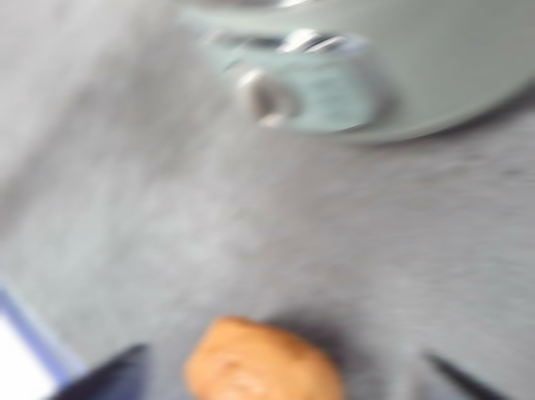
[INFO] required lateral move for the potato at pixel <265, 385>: left
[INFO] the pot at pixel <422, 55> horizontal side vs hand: right
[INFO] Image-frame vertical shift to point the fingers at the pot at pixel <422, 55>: up
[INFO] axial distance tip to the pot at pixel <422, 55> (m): 0.144
